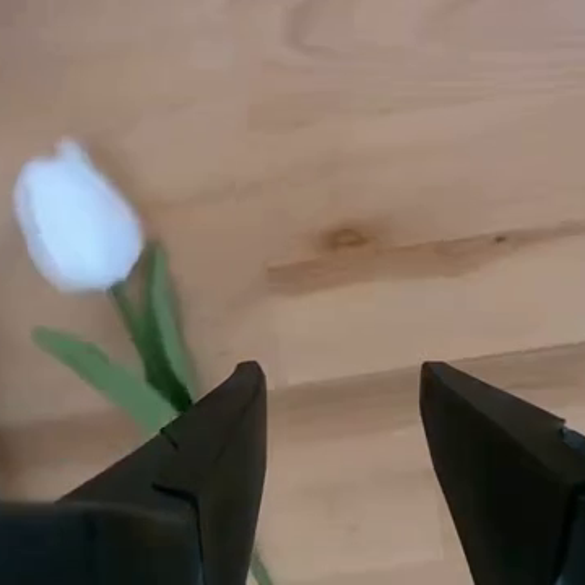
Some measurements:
1. Vertical offset of the white tulip @ x=77, y=216 w.r.t. gripper axis, gripper frame.
Up 2.2 cm.
2. Tell me the distance between the camera and the white tulip @ x=77, y=216.
16.8 cm.
3. Where does the white tulip @ x=77, y=216 sit, left or right, with respect to the gripper?
Left.
